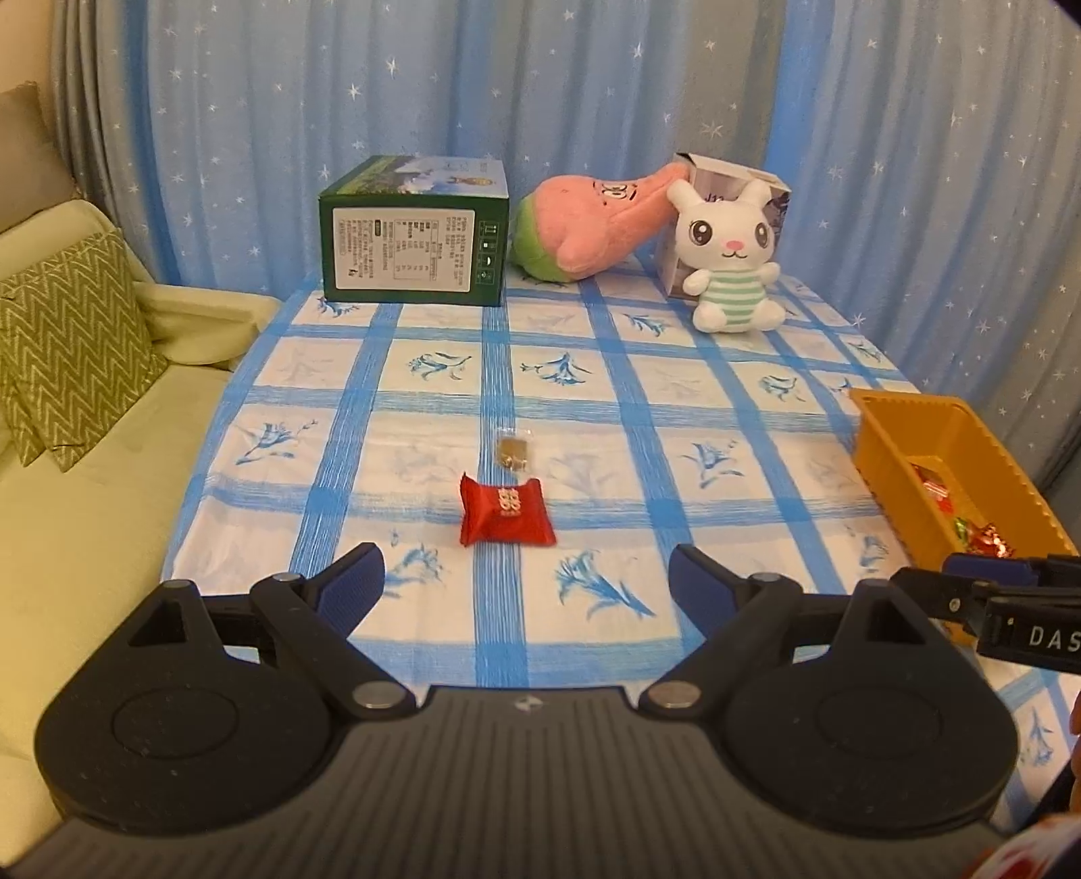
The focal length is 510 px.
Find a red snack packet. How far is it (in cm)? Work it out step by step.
Position in the image: (505, 514)
Endpoints: (464, 510), (545, 510)
Size in the image = 545 − 464 = 81 px
True size ≈ 5.3 cm
Depth = focal length × true size ÷ size in the image = 510 × 5.3 ÷ 81 = 33.4 cm
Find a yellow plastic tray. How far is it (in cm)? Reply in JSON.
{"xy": [940, 435], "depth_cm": 42.7}
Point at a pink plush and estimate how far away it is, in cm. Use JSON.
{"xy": [587, 224], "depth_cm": 56.1}
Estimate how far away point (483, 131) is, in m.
0.77
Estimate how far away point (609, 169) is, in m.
0.80
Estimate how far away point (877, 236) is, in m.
0.72
